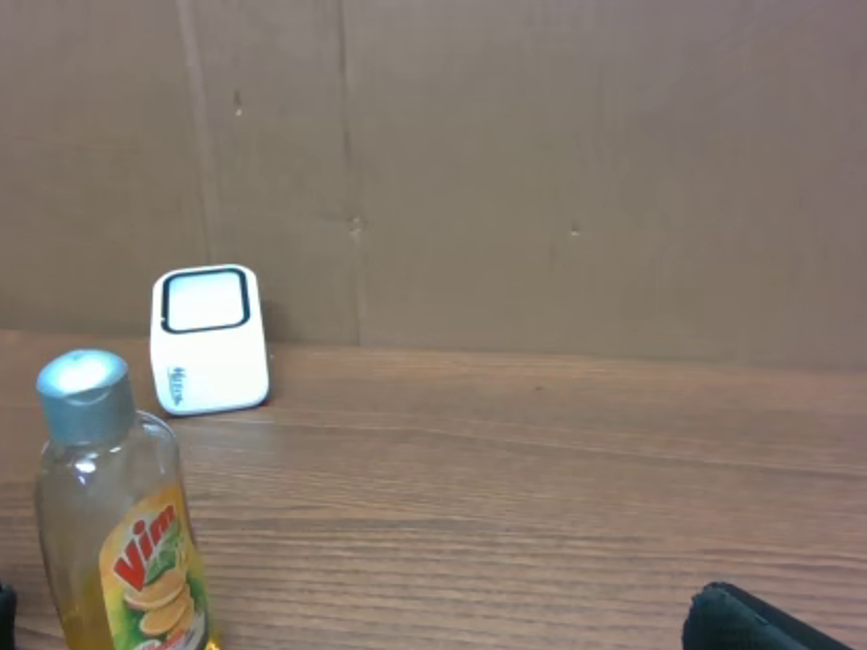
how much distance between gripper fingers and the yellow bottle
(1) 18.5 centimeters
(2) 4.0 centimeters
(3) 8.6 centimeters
(1) 18.5 centimeters
